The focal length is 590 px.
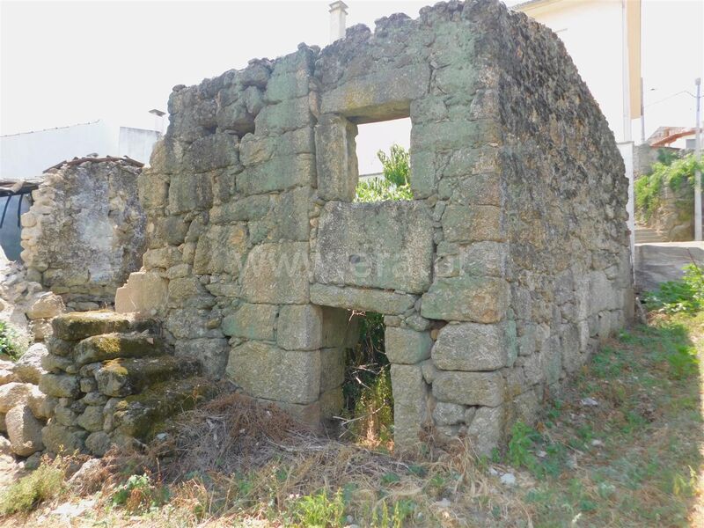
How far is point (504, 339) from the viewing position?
12.7 feet

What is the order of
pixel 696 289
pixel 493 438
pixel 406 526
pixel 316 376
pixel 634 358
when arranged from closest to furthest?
pixel 406 526
pixel 493 438
pixel 316 376
pixel 634 358
pixel 696 289

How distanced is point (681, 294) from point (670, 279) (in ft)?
2.50

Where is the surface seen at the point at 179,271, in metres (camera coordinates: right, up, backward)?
(-1.56, -0.07, -5.32)

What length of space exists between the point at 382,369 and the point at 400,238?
147cm

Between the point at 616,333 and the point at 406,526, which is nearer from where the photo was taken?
the point at 406,526

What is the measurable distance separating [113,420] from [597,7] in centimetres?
1140

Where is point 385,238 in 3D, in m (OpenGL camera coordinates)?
(0.24, 0.19, -4.22)

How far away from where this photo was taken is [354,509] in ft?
11.2

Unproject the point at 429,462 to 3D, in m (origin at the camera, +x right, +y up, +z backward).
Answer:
(0.50, -1.28, -3.80)

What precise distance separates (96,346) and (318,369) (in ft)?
5.87

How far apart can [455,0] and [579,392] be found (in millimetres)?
3208

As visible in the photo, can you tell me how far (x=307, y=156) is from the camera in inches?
182

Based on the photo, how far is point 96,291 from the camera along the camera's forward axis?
9219 millimetres

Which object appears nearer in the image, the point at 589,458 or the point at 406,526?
the point at 406,526

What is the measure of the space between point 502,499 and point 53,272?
787 cm

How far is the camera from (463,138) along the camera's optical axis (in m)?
3.97

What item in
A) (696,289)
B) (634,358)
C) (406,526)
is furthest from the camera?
(696,289)

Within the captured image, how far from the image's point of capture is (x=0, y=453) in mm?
5109

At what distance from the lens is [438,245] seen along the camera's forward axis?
4023 mm

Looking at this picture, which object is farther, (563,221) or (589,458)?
(563,221)

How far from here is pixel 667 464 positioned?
3.78 m

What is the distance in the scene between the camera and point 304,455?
4066 mm
